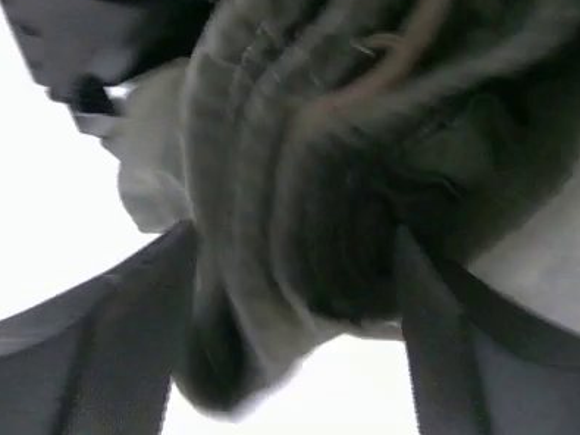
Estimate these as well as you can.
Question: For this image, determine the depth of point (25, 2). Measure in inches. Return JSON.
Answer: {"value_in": 5.3}

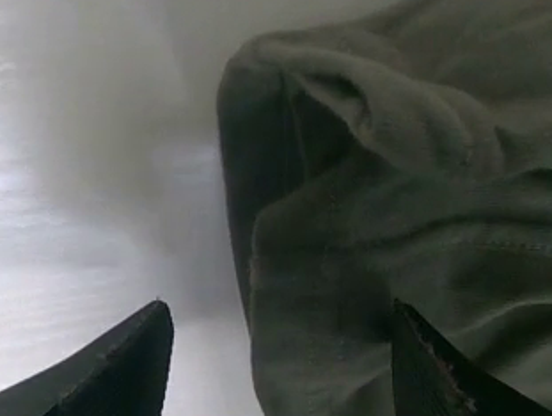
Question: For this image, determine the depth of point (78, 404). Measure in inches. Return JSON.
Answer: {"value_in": 3.6}

